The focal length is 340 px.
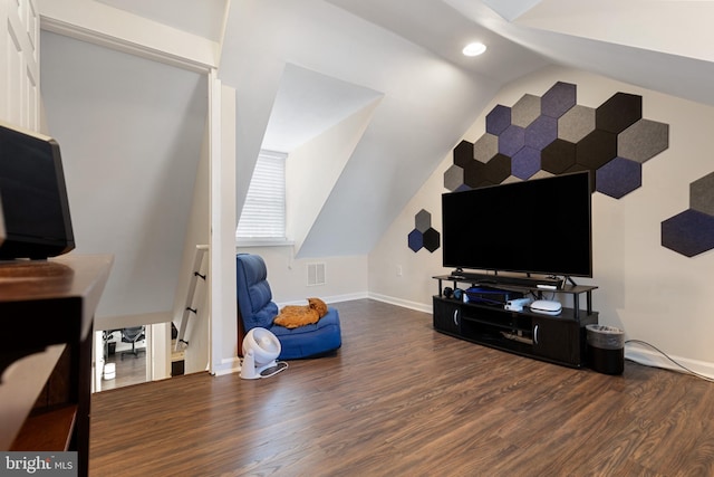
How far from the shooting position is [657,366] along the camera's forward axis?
8.78ft

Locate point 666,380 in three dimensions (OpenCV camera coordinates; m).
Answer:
(2.21, 1.01, 2.44)

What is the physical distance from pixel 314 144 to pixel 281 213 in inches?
45.0

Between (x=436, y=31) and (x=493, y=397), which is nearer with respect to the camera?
(x=493, y=397)

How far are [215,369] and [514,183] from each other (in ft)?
9.81

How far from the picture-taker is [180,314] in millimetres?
4062

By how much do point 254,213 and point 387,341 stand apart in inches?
104

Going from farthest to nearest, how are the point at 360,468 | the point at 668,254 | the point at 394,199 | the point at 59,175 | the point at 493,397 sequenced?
the point at 394,199 > the point at 668,254 > the point at 493,397 > the point at 360,468 > the point at 59,175

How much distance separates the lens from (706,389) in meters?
2.29

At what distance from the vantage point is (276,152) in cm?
500

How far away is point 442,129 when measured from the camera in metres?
4.06

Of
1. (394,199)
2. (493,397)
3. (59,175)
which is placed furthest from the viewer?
(394,199)

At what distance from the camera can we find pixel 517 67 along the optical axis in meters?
3.41

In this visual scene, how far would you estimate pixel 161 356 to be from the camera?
498cm

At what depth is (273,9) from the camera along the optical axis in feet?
7.81

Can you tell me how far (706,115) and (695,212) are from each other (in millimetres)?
703

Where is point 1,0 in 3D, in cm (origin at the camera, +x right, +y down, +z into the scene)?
(-124, -83, 119)

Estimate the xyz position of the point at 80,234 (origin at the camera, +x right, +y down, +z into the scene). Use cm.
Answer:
(-249, -4, 308)

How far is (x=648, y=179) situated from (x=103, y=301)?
5.40 m

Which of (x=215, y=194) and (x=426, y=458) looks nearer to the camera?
(x=426, y=458)

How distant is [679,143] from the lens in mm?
2615

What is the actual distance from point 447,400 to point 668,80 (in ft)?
7.67

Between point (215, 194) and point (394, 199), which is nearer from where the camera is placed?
point (215, 194)
